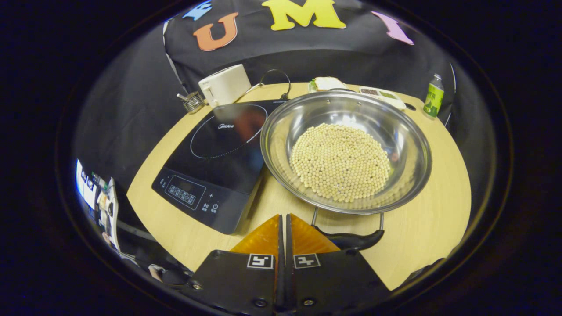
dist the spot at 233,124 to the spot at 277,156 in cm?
roughly 15.6 cm

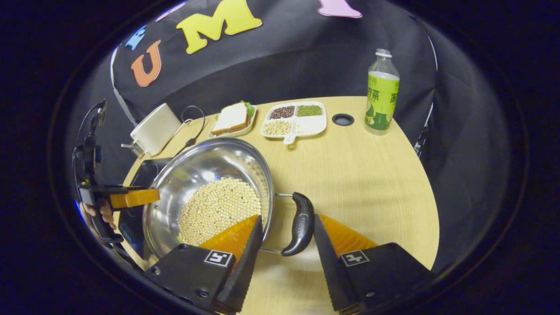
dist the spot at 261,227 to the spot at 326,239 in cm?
roughly 6.4 cm

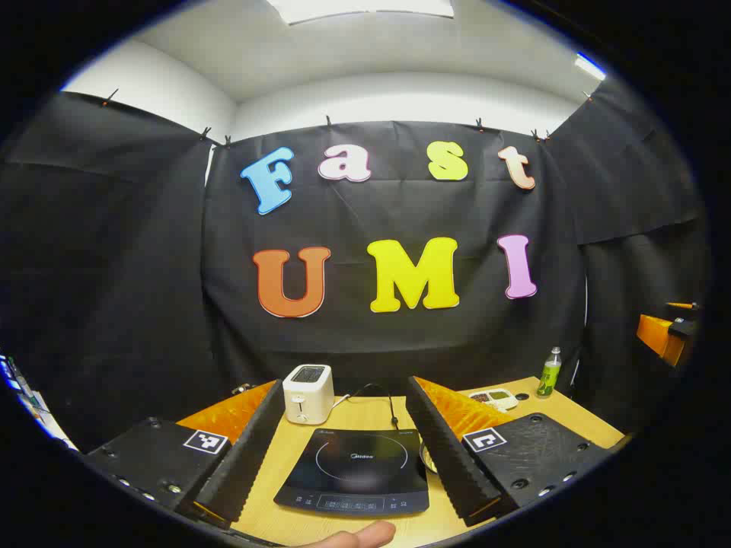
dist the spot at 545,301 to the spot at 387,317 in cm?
roughly 68.6 cm

